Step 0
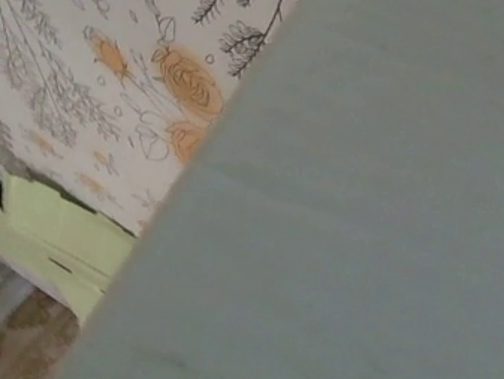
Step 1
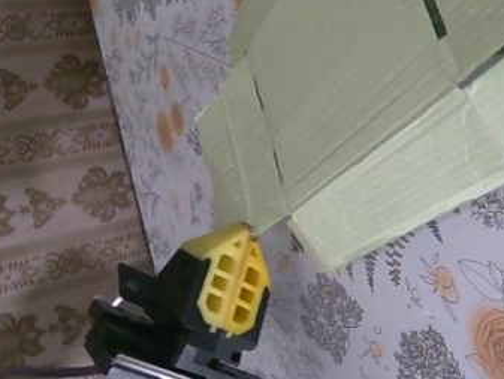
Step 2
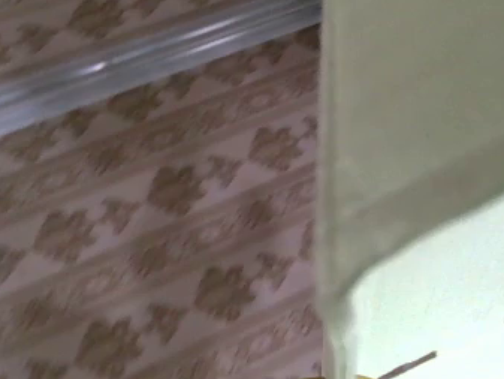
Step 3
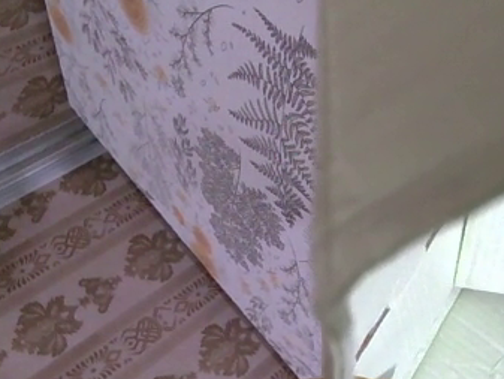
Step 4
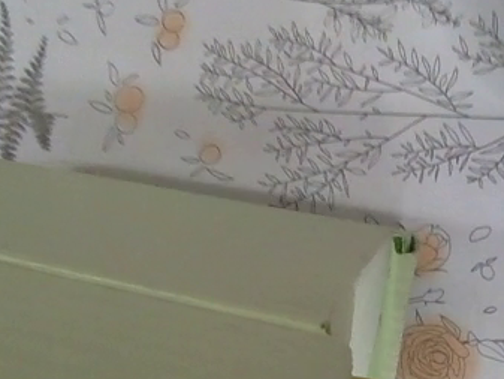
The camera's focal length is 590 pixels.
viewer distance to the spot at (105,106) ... 25.2 cm.
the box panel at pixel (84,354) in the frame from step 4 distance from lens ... 8.2 cm.
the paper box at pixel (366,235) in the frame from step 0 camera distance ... 6.3 cm.
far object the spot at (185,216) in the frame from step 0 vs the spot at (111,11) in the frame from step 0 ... The spot at (111,11) in the frame from step 0.
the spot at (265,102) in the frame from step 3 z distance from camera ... 34.5 cm.
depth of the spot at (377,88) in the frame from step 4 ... 22.0 cm.
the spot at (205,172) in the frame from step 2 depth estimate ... 73.7 cm.
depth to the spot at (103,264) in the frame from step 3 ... 70.2 cm.
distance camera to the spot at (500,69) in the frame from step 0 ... 7.3 cm.
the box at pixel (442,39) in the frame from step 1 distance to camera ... 19.4 cm.
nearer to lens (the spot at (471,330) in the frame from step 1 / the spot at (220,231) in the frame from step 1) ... The spot at (471,330) in the frame from step 1.
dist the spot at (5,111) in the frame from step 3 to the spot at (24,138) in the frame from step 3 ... 5.9 cm.
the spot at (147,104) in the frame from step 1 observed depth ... 57.7 cm.
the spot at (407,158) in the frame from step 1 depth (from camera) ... 22.7 cm.
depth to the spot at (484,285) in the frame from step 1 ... 23.7 cm.
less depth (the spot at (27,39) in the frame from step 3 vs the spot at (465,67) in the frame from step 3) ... The spot at (465,67) in the frame from step 3.
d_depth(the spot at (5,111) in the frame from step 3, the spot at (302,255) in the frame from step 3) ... 26.0 cm.
